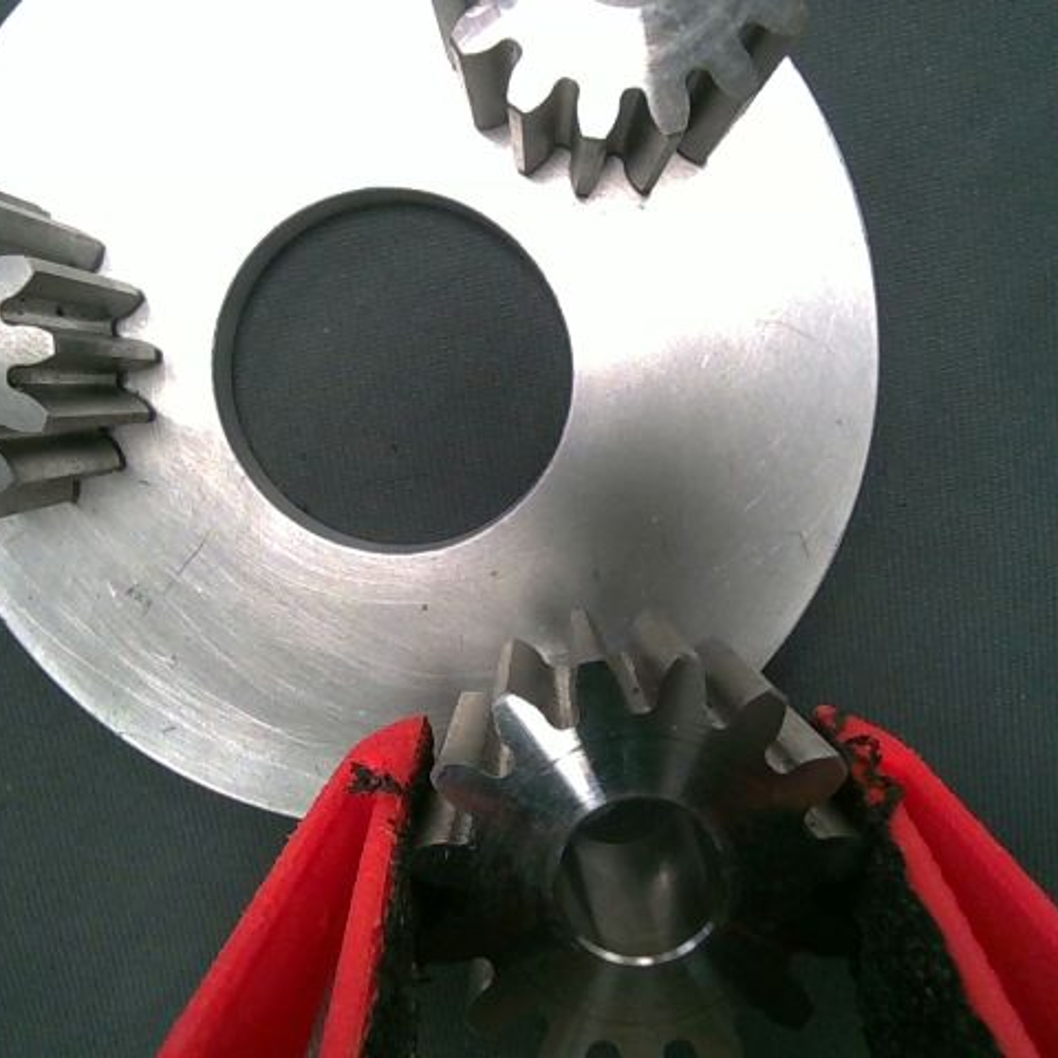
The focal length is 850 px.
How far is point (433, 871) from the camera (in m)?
0.075
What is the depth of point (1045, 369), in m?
0.126
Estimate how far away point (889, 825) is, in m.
0.074
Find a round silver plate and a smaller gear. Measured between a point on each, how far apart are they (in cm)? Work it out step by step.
Round silver plate: at (243, 640), depth: about 12.4 cm
Smaller gear: at (631, 843), depth: about 8.3 cm
Gap in the image plane: about 5.5 cm
Depth gap = 12.4 - 8.3 = 4.1 cm
Total distance = sqrt(gap in the image plane^2 + depth gap^2) = sqrt(5.5^2 + 4.1^2) = 6.9 cm
